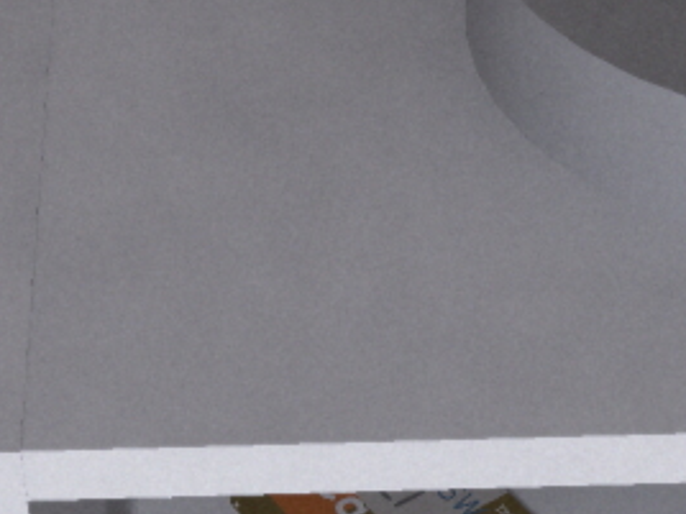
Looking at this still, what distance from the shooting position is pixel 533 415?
292mm

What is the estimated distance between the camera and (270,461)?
0.949 feet

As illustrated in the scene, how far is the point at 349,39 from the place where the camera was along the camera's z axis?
0.356m

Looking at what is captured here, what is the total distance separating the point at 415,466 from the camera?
0.957 ft

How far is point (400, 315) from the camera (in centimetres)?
30.6
